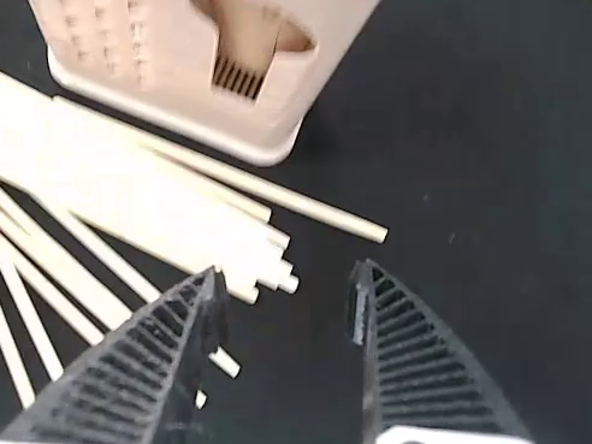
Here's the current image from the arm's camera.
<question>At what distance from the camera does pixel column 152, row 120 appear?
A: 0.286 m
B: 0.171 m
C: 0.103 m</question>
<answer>A: 0.286 m</answer>
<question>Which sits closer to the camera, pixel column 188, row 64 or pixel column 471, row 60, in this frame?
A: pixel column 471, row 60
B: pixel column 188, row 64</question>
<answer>B: pixel column 188, row 64</answer>
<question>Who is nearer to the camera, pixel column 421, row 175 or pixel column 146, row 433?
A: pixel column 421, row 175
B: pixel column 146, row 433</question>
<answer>B: pixel column 146, row 433</answer>
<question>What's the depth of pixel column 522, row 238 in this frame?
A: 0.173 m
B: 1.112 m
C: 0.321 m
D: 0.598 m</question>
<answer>C: 0.321 m</answer>
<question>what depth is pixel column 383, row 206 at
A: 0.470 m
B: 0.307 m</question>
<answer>B: 0.307 m</answer>
